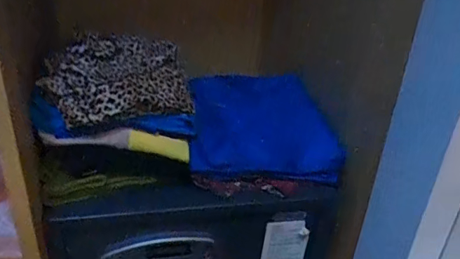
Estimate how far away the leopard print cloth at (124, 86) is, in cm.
58.1
